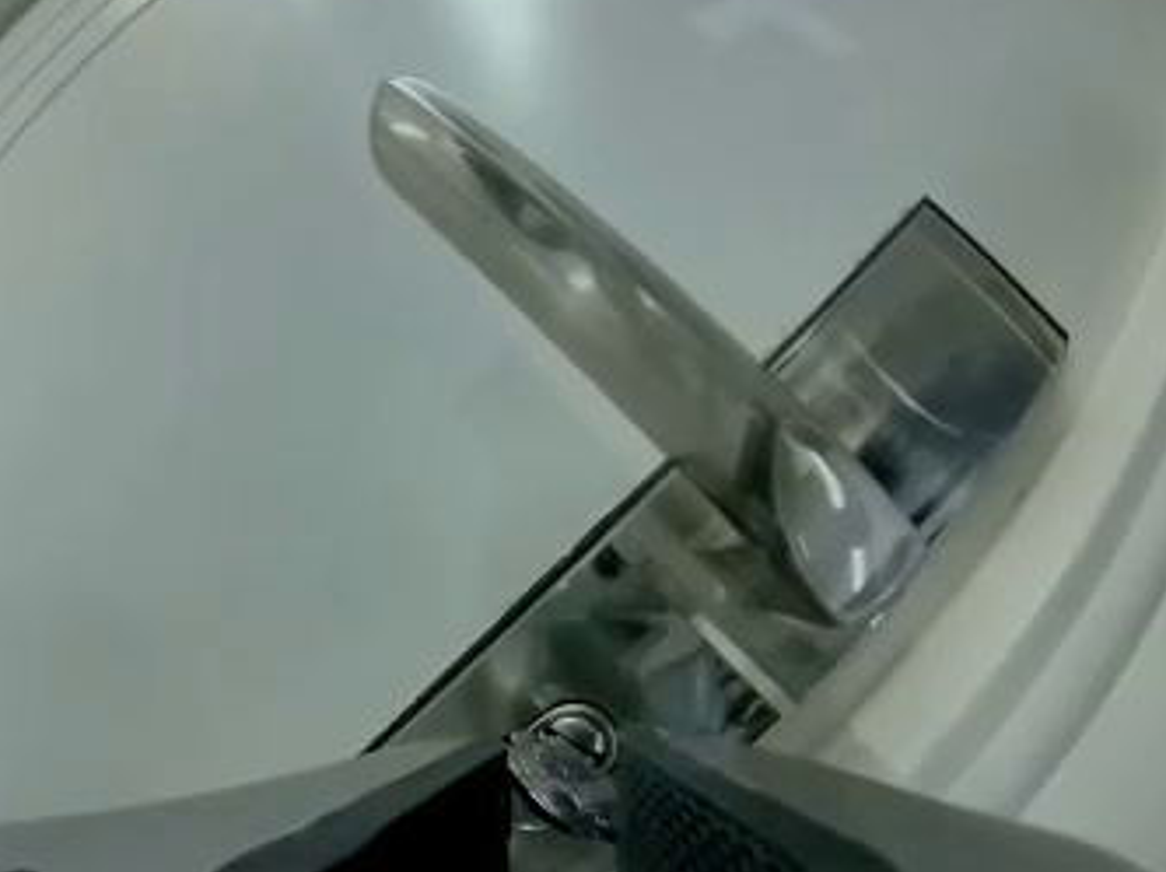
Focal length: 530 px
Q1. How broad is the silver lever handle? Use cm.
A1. 2.0 centimeters

